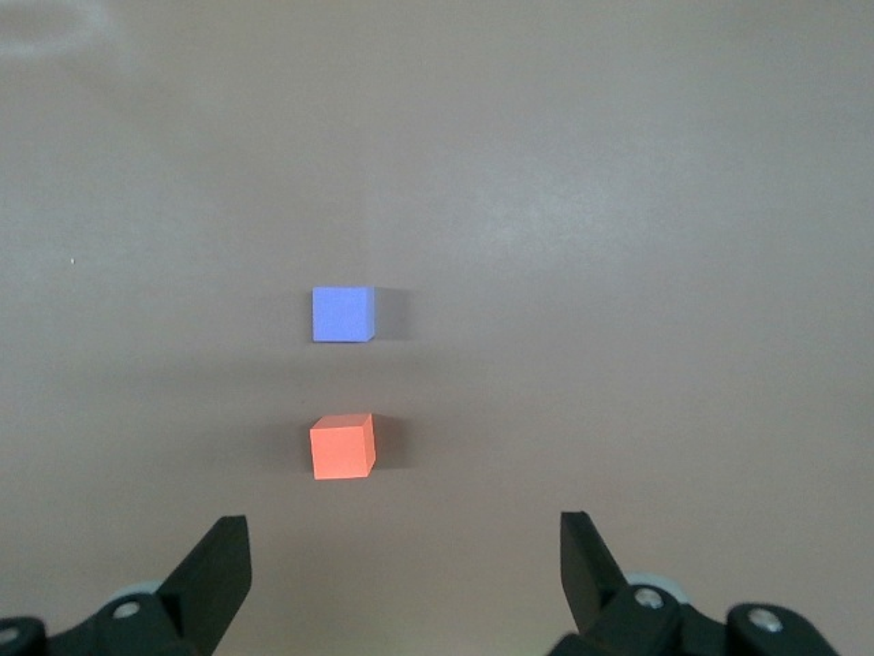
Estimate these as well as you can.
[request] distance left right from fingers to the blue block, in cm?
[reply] Left: 9.2 cm
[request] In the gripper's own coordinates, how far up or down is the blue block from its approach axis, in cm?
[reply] Up: 3.1 cm
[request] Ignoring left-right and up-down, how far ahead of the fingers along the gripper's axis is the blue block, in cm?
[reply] 43.3 cm
